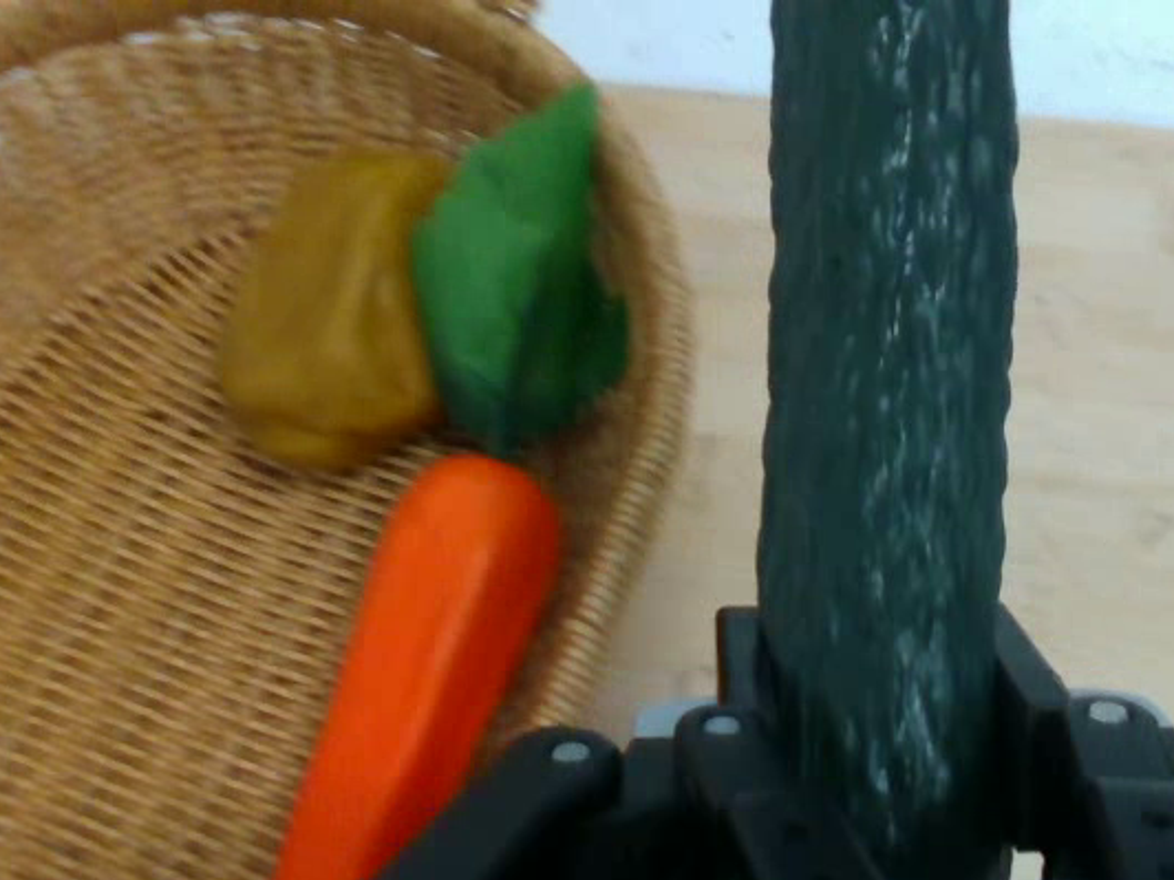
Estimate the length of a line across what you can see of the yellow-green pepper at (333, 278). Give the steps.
True span ≈ 8.2 cm
Edge pixels: (326, 468), (338, 158)
Span in pixels = √((338 − 326)² + (468 − 158)²) = 310 px
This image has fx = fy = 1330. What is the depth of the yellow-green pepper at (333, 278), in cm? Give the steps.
Depth = focal length × true span / span in pixels = 1330 × 8.2 / 310 = 35.2 cm
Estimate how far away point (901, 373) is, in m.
0.157
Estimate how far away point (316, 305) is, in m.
0.338
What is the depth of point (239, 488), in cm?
38.2
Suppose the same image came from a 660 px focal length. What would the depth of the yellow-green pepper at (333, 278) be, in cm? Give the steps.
Depth = focal length × true span / span in pixels = 660 × 8.2 / 310 = 17.5 cm
